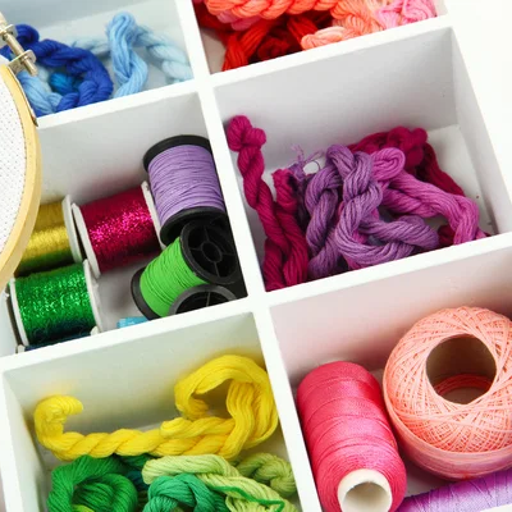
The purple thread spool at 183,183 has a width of 0.028m.
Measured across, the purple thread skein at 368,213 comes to 0.035m.
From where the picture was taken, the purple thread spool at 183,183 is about 0.627m away.
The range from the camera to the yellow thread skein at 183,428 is 0.608m.
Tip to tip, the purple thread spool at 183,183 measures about 0.042m.
